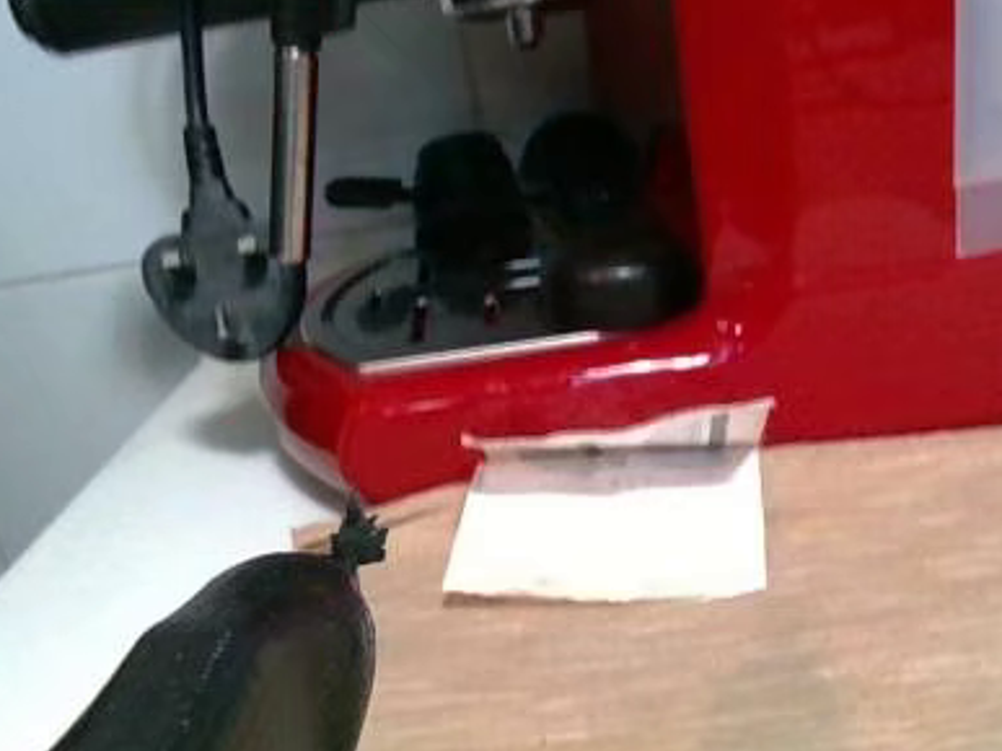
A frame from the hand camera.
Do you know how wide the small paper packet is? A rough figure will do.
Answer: Around 8 centimeters
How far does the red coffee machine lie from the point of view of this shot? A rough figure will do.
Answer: Around 27 centimeters
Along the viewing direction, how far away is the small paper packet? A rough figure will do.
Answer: Around 26 centimeters
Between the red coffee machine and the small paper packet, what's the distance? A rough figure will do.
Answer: Around 12 centimeters
